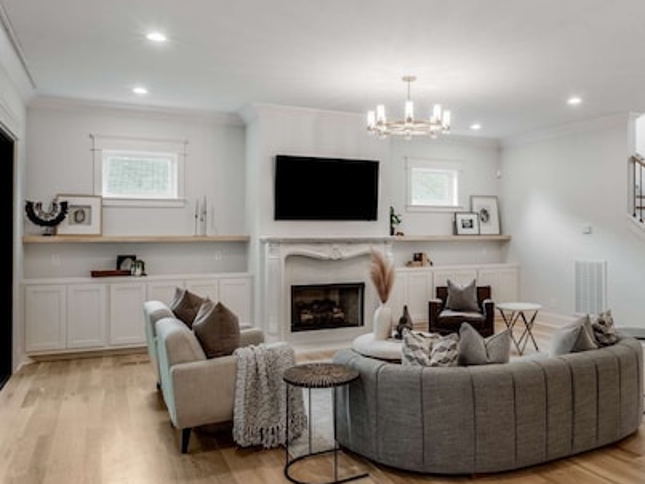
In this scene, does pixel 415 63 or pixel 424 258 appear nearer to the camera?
pixel 415 63

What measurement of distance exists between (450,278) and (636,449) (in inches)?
190

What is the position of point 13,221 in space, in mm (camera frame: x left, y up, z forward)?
(3044, 197, 5807)

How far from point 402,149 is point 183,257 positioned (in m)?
3.51

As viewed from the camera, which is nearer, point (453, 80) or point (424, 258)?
point (453, 80)

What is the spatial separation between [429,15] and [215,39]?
170 cm

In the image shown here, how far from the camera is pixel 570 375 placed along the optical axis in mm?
3204

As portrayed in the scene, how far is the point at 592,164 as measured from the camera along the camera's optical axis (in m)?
7.20

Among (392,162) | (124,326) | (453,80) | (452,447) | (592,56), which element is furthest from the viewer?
(392,162)

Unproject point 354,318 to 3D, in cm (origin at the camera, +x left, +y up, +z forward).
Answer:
(-43, -98, 710)

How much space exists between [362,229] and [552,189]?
2.97 meters

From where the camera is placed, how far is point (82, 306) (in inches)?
251

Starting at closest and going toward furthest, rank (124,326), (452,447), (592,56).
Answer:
(452,447)
(592,56)
(124,326)

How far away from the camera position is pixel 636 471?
120 inches

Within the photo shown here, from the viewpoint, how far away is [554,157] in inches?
308

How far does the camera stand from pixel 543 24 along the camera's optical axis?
3.87 meters

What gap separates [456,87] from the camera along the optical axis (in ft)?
18.4

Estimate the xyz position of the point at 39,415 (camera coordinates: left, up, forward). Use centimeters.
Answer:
(214, -133, 444)

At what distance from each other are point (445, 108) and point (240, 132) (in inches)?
105

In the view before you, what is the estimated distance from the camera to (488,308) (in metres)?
6.50

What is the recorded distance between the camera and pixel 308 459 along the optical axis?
343cm

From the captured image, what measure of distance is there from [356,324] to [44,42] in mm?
4451

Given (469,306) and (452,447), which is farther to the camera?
(469,306)
